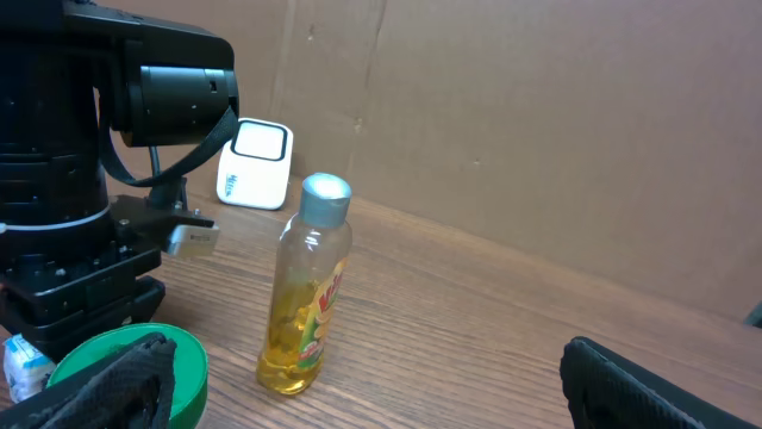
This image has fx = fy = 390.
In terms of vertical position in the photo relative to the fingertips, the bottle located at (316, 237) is further up.
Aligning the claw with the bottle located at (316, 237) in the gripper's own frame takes 1.5 inches to the left and 1.7 inches down.
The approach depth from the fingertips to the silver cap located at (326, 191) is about 5.8 inches.
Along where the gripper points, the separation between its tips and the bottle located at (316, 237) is 5.5 inches.
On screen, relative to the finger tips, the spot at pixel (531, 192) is higher.
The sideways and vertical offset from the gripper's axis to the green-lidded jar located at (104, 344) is 5.4 inches to the left and 2.7 inches down.
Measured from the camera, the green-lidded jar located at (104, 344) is 7.5 inches away.
